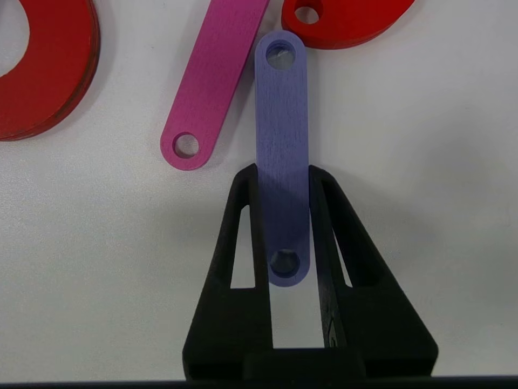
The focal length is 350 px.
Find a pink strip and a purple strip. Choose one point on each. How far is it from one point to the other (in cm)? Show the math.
Pink strip: at (210, 80), depth ≈ 11.8 cm
Purple strip: at (281, 108), depth ≈ 11.0 cm
Offset across the image ≈ 2.6 cm
Depth offset = 11.8 − 11.0 = 0.8 cm
Straight-line distance = √(offset across the image² + depth offset²) = √(2.6² + 0.8²) = 2.7 cm
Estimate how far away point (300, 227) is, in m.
0.11
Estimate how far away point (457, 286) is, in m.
0.13
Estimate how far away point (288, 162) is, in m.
0.11
